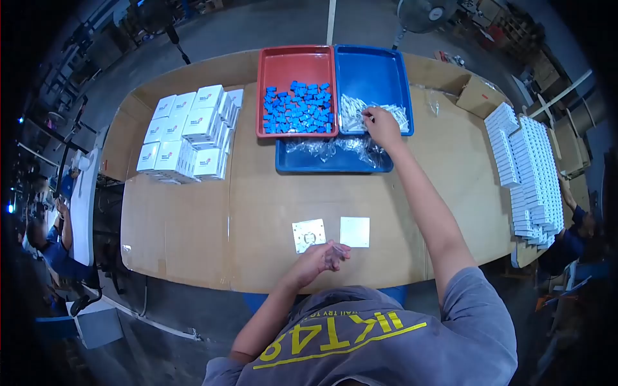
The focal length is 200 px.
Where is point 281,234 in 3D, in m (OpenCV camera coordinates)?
(-0.093, 0.103, 0.557)

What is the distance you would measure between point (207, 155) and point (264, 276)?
40.8 centimetres

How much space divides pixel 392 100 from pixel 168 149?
696 millimetres

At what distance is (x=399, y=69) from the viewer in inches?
20.56

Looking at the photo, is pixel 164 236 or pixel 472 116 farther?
pixel 472 116

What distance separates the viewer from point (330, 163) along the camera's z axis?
59.1 centimetres

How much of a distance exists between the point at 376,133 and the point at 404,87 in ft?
0.80

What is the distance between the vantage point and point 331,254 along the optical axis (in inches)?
19.54

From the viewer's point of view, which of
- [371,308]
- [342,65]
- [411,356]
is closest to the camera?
[411,356]

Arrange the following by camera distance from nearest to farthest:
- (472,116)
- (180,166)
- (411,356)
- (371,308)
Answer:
1. (411,356)
2. (371,308)
3. (180,166)
4. (472,116)

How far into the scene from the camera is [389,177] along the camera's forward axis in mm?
590

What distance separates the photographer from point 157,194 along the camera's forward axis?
57.8 cm

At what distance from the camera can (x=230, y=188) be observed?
1.934 ft

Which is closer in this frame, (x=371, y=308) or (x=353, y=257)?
(x=371, y=308)

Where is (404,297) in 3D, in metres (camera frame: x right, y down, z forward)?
(0.307, 0.336, 0.564)

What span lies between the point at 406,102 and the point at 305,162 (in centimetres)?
38.2

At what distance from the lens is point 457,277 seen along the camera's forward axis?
253mm

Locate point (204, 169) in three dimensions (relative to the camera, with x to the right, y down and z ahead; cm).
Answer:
(-33.3, -8.7, 53.4)

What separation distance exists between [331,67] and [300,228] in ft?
1.64

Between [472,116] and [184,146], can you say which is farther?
[472,116]

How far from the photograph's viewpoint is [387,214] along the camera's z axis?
57.2 centimetres

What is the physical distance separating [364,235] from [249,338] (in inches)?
16.34

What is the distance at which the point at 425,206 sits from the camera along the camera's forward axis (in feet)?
1.17
